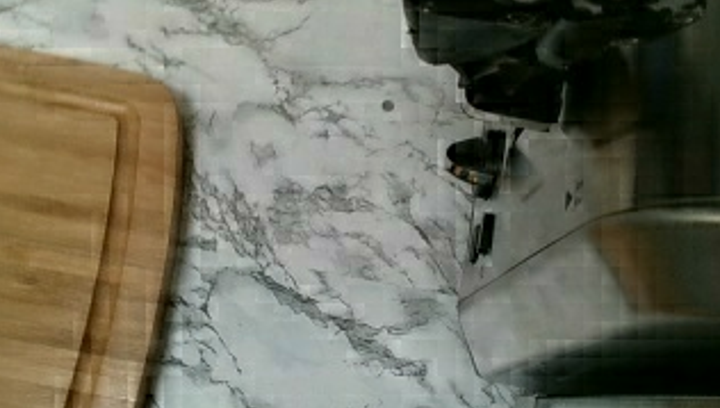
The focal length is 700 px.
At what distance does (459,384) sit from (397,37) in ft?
0.556

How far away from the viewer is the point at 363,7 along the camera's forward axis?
35.5cm

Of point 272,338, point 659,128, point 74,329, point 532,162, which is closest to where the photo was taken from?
point 659,128

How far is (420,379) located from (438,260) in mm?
53

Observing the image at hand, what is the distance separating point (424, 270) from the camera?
0.317 m

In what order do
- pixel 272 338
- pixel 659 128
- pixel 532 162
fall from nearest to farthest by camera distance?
pixel 659 128
pixel 532 162
pixel 272 338

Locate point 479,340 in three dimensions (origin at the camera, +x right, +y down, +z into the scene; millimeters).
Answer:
(44, 51, 260)

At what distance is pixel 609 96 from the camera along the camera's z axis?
17.1cm

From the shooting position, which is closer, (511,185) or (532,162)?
(532,162)

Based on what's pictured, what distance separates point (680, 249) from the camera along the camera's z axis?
0.149m

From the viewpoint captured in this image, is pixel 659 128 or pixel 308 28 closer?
pixel 659 128

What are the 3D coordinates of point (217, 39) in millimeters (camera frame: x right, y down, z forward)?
(-69, -80, 343)

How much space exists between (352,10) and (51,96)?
0.147m

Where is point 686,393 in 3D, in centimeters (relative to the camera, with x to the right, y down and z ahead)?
(8.8, 5.1, 19.0)

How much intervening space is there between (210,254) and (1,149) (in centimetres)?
9.7

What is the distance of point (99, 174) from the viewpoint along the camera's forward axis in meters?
0.298

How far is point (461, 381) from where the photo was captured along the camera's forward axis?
0.303 meters

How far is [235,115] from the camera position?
332 millimetres

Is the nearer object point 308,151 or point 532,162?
point 532,162

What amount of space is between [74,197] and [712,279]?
0.799 feet

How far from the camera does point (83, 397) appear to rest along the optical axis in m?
0.271

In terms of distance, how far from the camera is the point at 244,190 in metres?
0.322

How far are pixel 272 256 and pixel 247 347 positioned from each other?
0.041 meters
